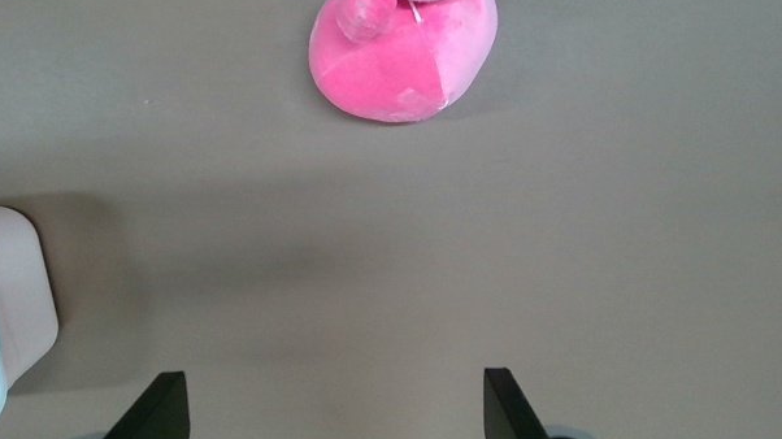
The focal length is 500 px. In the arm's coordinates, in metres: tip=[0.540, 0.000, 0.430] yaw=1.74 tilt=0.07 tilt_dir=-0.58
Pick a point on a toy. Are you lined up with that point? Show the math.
Toy: pixel (405, 31)
Where the gripper would land: (374, 184)
Offset right in the picture: about 0.032 m
Offset up in the picture: about 0.151 m
Picture right, in the arm's axes = (cos(yaw), sin(yaw)) = (cos(1.74), sin(1.74)) = (-0.168, 0.986)
Picture up, in the arm's axes = (-sin(yaw), cos(yaw)) = (-0.986, -0.168)
Move = offset right * picture right + offset up * picture up = 0.032 * (-0.168, 0.986) + 0.151 * (-0.986, -0.168) = (-0.154, 0.006) m
Target = tip + move = (0.540, 0.000) + (-0.154, 0.006) = (0.386, 0.006) m
Distance to move = sqrt((-0.154)^2 + 0.006^2) = 0.154 m
Lined up (within 0.02 m)? 0.154 >= 0.02, so no
